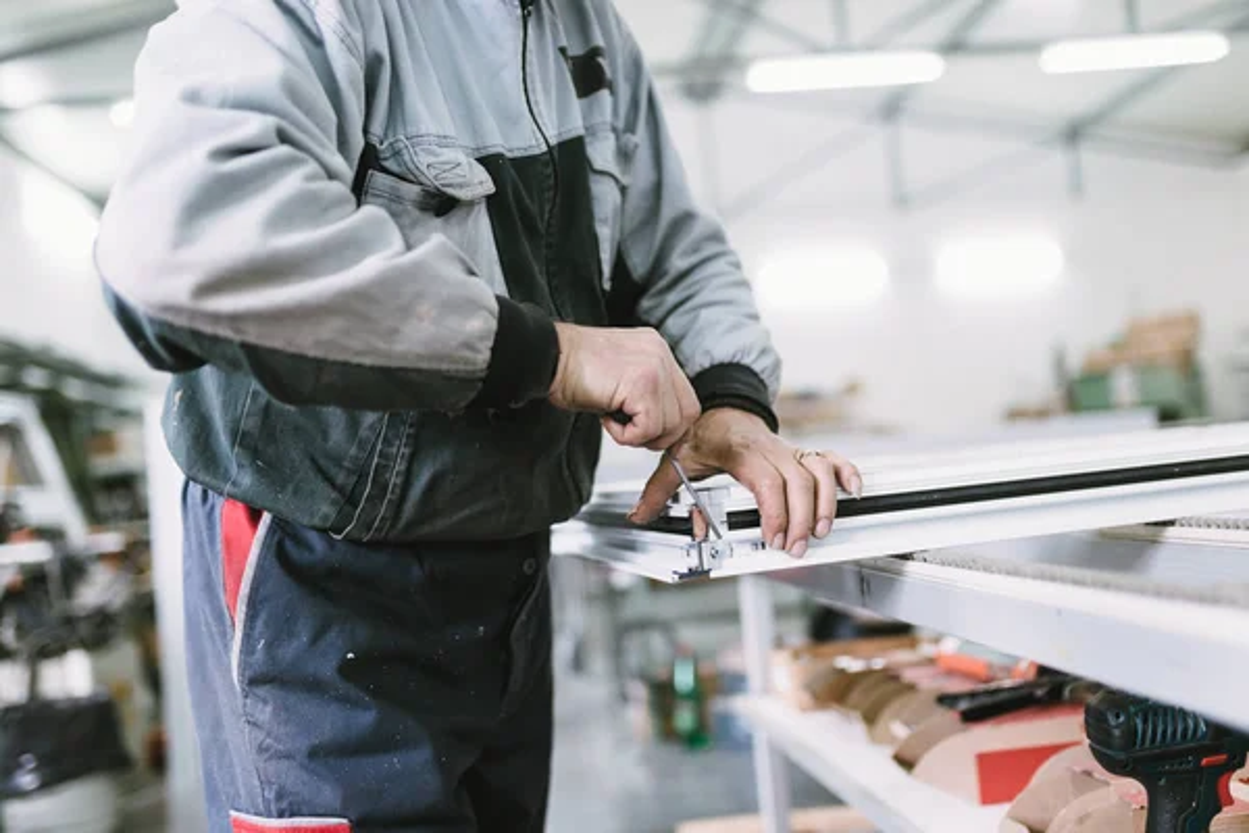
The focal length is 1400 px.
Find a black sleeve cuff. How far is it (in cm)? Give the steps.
Position in the image: (519, 359)
Opposite edges: (502, 407), (536, 307)
Span in pixels = √((536 − 502)² + (407 − 307)²) = 106 px
Real span ≈ 8.0 cm
Depth = focal length × real span ÷ span in pixels = 1400 × 8.0 ÷ 106 = 105.7 cm
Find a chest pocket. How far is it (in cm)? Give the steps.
Position in the image: (608, 190)
Opposite edges: (606, 288), (608, 130)
Span in pixels = √((608 − 606)² + (288 − 130)²) = 158 px
Real span ≈ 15.4 cm
Depth = focal length × real span ÷ span in pixels = 1400 × 15.4 ÷ 158 = 136.5 cm
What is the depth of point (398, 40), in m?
1.175
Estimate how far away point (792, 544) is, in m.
1.141
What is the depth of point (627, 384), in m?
1.098
